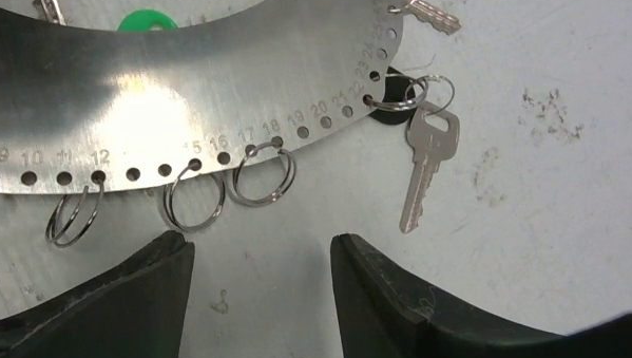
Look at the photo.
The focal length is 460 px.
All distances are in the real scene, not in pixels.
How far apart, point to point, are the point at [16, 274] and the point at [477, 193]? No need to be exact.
174 mm
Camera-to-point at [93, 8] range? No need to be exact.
142 mm
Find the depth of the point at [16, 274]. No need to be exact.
128 mm
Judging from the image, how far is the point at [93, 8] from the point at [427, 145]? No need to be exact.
133 mm
